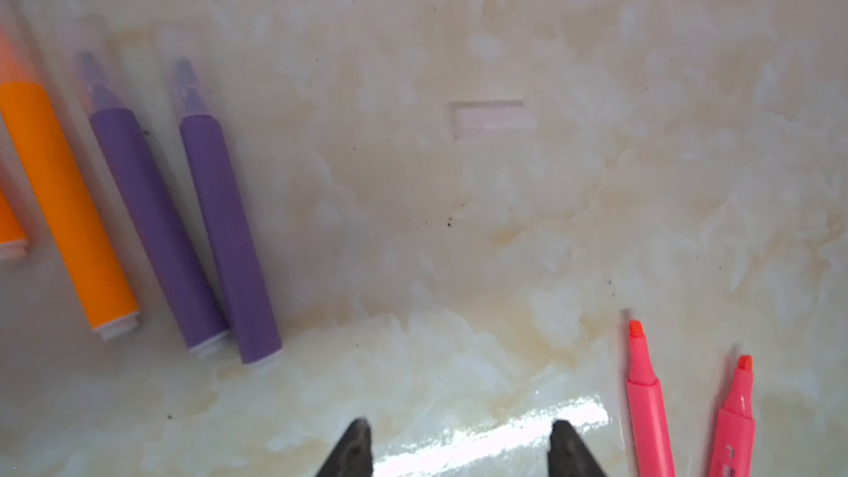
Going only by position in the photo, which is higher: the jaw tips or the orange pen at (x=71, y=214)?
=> the orange pen at (x=71, y=214)
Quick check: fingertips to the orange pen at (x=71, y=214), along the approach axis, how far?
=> 8 centimeters
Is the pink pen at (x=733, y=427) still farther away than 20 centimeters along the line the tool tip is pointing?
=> no
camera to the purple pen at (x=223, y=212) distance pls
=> 17 centimeters
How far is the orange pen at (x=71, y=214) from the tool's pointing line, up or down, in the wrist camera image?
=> up by 1 centimeter
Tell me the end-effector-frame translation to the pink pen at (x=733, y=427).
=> right by 13 centimeters, down by 9 centimeters, forward by 7 centimeters
